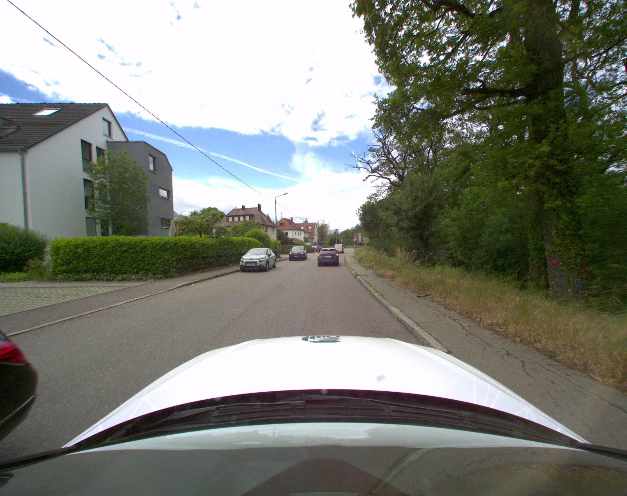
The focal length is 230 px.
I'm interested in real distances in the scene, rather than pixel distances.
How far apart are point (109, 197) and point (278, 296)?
57.9 ft

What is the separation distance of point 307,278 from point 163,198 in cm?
1915

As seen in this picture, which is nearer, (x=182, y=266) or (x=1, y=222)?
(x=182, y=266)

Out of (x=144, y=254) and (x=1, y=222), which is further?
(x=1, y=222)

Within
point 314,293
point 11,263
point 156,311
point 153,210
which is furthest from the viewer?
point 153,210

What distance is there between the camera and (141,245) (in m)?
10.0

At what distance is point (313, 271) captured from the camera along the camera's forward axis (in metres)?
15.0

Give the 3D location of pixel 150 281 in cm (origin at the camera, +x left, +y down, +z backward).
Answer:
(711, 145, -997)

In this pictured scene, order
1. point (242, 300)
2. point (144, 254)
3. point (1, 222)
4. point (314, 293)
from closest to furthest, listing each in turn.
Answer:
point (242, 300) < point (314, 293) < point (144, 254) < point (1, 222)

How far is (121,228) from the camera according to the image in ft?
59.3

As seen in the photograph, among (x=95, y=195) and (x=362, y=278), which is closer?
(x=362, y=278)

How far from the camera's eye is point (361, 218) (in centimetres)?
3837

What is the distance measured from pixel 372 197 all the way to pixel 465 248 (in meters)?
17.4

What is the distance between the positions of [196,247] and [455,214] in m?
17.7

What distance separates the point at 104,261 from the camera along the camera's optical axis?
32.7 ft

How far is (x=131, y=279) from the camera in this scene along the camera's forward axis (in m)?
10.0

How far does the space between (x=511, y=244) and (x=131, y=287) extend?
687 inches

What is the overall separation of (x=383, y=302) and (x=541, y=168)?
20.6 ft

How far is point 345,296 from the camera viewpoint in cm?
737

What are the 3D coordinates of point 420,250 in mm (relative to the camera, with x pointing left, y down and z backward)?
(-6856, 255, -15698)

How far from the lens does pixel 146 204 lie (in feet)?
66.4

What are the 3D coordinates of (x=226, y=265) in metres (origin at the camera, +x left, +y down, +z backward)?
(6.66, 1.34, -17.08)

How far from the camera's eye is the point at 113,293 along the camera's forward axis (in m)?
7.54
